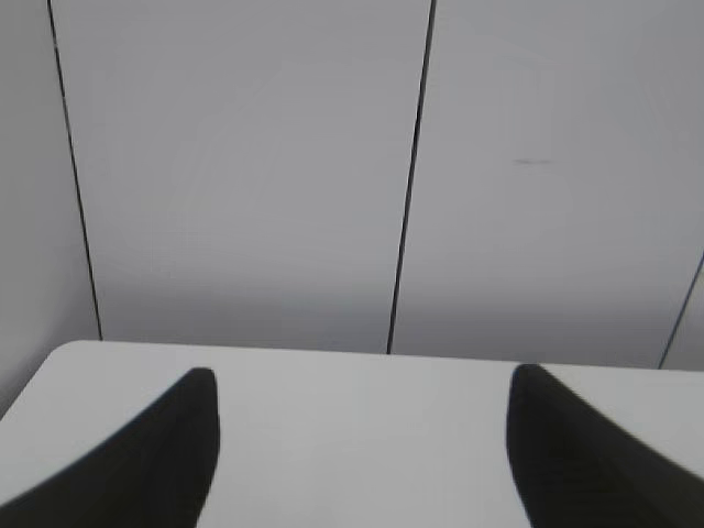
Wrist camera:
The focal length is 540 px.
What's the distance to the point at <314, 223> from the camera position in cm? Reply in plain English.
The z-distance from the camera to the point at <314, 223> is 67.1 cm.
The point at <355, 84> or the wall @ <241, 320>: which one is farther away from the camera? Reply in plain English.
Of the point at <355, 84> and the wall @ <241, 320>, the more distant from the viewpoint is the wall @ <241, 320>.
I want to know how far the point at <290, 75> is from the camera. [cm] Reply in plain English.
From where the picture was taken, the point at <290, 75> is about 59.1 cm away.
how far behind the point at <362, 78>, depth-wise, is the point at <117, 292> in cm? Reply in plain English.
The range offset of the point at <117, 292> beyond the point at <362, 78> is 12.0 cm.
How far do you reckon the wall @ <241, 320> is from the point at <314, 223> in cm? Reply in plain English.
Straight-line distance, the wall @ <241, 320> to the point at <314, 223>: 17.3 cm.
Which one is closer up, the point at <581, 471> or the point at <14, 472>? Reply in plain English.
Between the point at <581, 471> and the point at <14, 472>, the one that comes first in depth is the point at <581, 471>.
